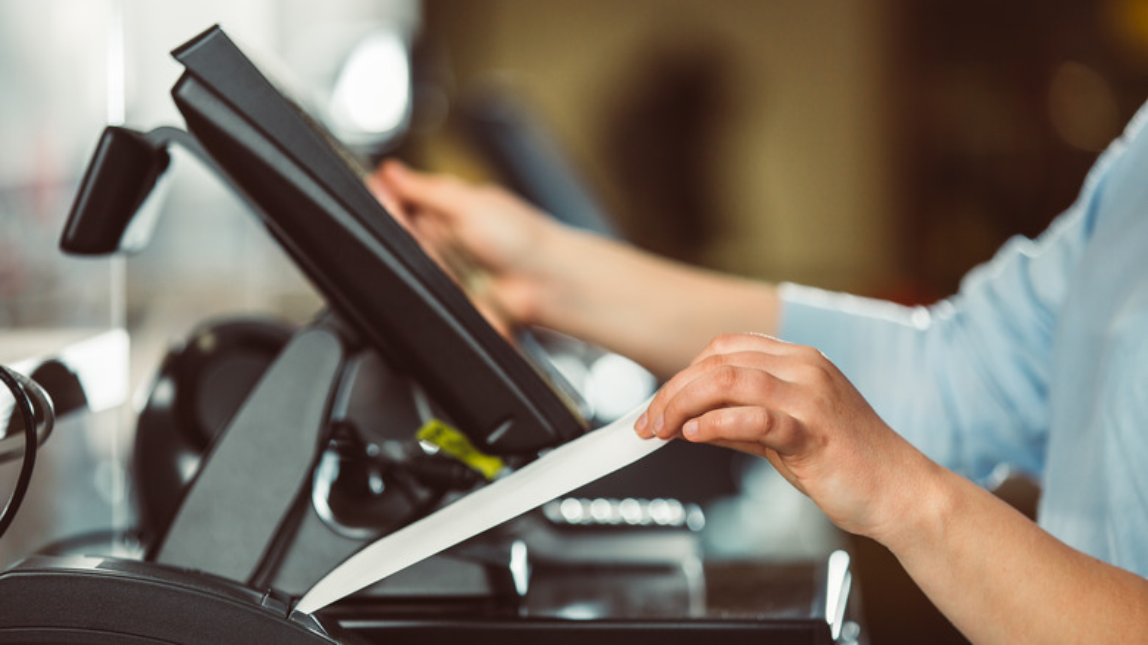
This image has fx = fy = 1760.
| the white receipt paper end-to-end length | 200 millimetres |
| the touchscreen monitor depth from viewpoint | 940 millimetres |
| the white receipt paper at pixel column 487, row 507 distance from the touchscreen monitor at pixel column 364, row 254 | 159 millimetres |
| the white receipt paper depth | 876 millimetres |
